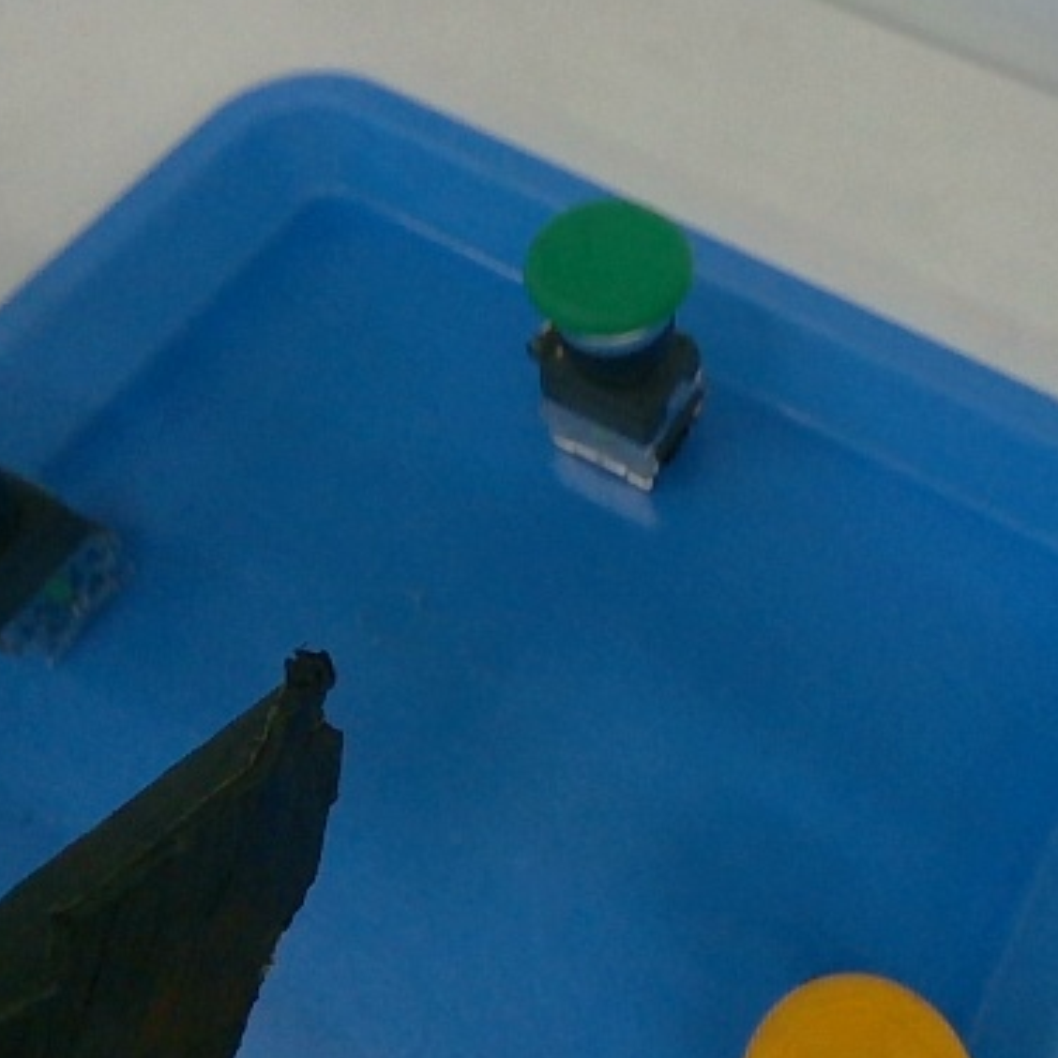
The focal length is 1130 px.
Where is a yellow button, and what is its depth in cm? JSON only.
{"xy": [853, 1042], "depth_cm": 18.1}
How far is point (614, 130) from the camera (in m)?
0.387
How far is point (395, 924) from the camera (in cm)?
25.7
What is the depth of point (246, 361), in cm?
33.4
